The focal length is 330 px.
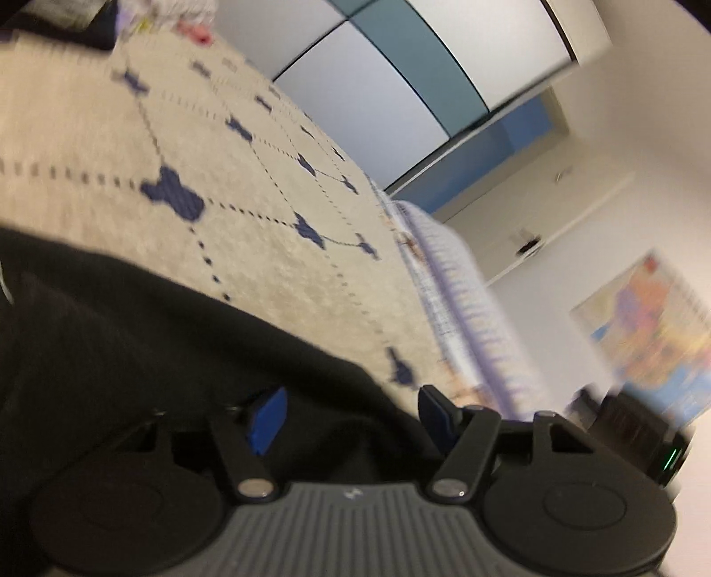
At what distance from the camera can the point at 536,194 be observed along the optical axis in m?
2.125

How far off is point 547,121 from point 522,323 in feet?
6.383

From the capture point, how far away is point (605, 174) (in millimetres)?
1744

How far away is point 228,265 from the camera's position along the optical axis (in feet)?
0.766

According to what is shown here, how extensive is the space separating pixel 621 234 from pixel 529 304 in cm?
85.4

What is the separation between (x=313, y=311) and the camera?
11.91 inches

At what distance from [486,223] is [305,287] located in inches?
93.67

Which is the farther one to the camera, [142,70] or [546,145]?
[546,145]

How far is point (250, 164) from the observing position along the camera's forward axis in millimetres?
392

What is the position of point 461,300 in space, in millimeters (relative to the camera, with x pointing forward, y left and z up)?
(955, -321, 35)

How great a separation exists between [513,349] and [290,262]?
798 millimetres

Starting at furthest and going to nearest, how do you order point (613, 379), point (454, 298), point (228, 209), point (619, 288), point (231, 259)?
point (619, 288) > point (613, 379) > point (454, 298) > point (228, 209) > point (231, 259)

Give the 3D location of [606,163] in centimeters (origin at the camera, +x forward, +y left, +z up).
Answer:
(176.2, -190.8, 112.2)

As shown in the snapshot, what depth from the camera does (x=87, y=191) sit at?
14.9cm

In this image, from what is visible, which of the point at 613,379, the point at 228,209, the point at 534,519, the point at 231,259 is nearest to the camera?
the point at 534,519

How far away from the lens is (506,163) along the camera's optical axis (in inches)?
98.07

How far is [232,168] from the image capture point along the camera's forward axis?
0.337 metres

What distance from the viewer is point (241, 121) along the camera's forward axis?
0.461 meters

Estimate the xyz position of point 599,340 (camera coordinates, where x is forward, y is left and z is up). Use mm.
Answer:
(1522, -1414, -159)

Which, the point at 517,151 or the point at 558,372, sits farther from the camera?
the point at 517,151

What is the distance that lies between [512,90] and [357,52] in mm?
901

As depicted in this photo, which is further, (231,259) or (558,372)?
(558,372)

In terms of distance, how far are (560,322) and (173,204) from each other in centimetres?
208.0
